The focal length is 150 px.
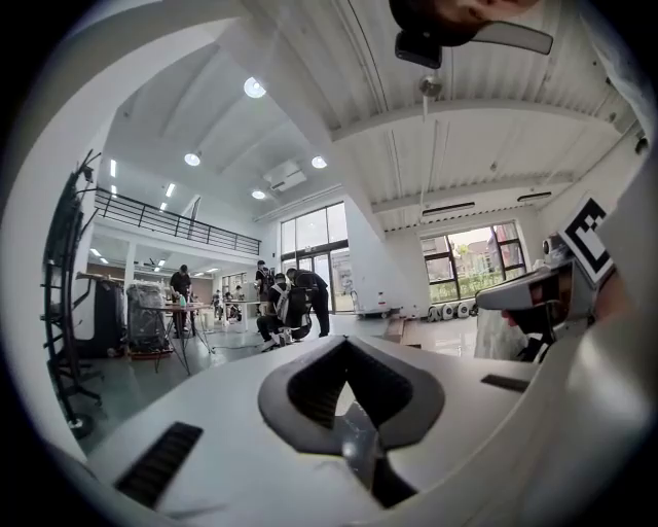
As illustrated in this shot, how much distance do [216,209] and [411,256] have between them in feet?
21.218

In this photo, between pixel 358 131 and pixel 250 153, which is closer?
pixel 358 131

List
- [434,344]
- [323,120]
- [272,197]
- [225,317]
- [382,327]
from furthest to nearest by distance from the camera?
[272,197] > [225,317] > [382,327] > [434,344] > [323,120]

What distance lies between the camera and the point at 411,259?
12.762ft

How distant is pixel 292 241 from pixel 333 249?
1693mm

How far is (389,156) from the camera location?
1.766 meters

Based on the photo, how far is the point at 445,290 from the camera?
376.4 cm

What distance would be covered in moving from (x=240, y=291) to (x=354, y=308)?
3.631 metres

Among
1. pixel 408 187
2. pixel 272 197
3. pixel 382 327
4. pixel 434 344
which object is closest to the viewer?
pixel 434 344

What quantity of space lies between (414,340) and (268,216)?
6.042 m

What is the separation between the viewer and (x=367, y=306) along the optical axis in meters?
4.077

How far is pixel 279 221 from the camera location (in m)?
5.785

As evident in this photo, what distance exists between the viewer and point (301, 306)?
1973 millimetres

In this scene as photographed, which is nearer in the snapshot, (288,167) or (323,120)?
(323,120)

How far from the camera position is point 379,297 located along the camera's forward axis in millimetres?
3991

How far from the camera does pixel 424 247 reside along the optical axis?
4.134m

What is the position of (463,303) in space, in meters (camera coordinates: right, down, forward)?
(2.933, 1.006, 2.998)

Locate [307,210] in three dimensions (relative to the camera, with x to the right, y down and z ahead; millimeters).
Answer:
(-1108, -1838, 5499)

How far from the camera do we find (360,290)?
423.3 centimetres

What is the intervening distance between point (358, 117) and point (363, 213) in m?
1.666

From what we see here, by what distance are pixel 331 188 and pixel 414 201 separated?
108.48 inches

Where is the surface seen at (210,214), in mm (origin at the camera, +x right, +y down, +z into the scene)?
(-4321, -1550, 4267)
